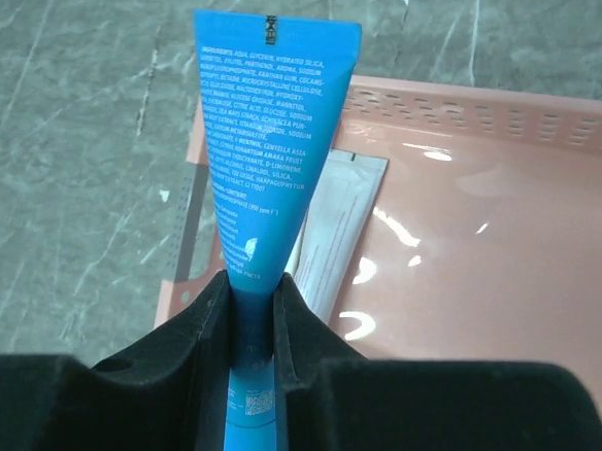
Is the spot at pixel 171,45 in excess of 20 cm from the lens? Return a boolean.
True
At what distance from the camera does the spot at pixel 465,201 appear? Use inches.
About 11.5 in.
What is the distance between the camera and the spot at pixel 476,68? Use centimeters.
About 29.1 cm.
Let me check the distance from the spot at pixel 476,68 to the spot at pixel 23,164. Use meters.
About 0.475 m.
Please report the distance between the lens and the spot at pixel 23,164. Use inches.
About 19.3 in.
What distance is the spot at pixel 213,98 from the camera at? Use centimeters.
About 11.6 cm.
